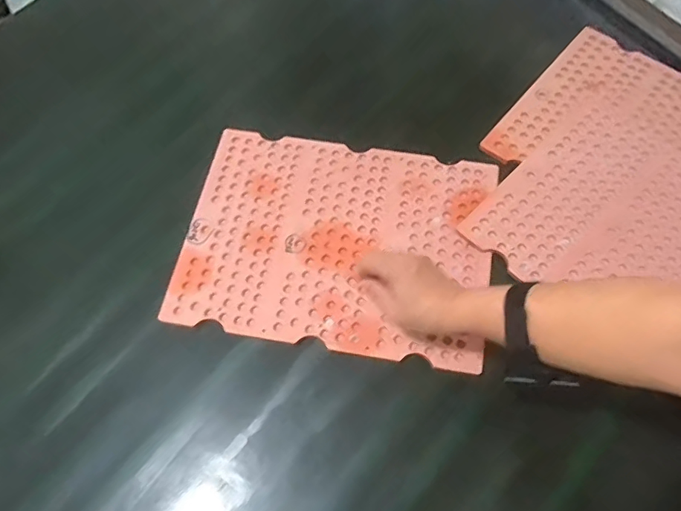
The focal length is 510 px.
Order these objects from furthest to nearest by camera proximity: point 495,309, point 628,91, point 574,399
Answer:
point 628,91 → point 574,399 → point 495,309

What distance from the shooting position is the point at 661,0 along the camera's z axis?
853 mm

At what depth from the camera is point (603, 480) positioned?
0.51 metres

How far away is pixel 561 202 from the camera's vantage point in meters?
0.65

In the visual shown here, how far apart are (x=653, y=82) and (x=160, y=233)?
74.7 cm

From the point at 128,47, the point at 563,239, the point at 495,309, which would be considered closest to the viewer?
the point at 495,309

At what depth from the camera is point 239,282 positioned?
61.4 centimetres

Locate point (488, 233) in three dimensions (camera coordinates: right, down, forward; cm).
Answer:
(18.2, -2.4, 62.8)

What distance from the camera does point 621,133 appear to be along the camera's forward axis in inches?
26.76

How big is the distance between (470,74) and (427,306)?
2.254ft

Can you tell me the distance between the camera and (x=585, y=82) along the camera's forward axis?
2.426ft

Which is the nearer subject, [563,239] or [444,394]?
[444,394]

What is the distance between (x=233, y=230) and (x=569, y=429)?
1.492 feet

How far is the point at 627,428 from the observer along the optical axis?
522 millimetres

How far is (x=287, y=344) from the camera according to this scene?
575mm

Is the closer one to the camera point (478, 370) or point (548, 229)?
point (478, 370)

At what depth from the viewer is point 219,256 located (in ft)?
2.07

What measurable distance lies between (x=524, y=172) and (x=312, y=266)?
298 millimetres

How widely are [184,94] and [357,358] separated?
2.197ft

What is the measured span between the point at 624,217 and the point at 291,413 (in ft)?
1.52

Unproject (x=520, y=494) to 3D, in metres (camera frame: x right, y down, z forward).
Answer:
(0.191, 0.253, 0.513)

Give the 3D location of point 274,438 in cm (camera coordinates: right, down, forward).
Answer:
(-7.0, 19.5, 52.5)

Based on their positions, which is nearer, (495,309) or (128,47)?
(495,309)
